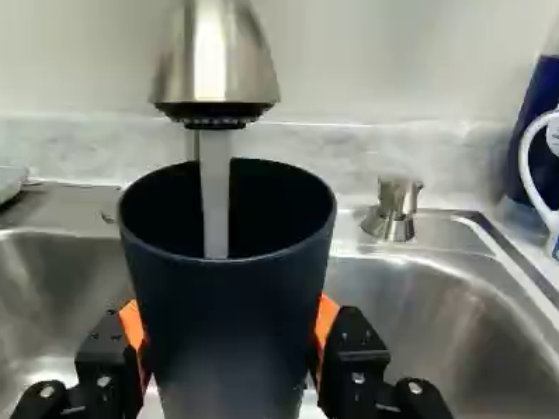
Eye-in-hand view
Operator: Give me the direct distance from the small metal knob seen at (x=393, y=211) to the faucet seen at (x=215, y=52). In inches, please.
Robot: Best guess: 11.3 in.
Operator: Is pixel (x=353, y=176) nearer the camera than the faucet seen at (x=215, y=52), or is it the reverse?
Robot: The faucet seen at (x=215, y=52) is closest.
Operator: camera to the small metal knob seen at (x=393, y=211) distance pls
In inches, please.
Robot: Close to 14.4 in.
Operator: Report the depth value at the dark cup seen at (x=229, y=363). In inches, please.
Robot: Close to 4.0 in.
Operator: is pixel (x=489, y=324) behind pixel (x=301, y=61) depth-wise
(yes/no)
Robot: No
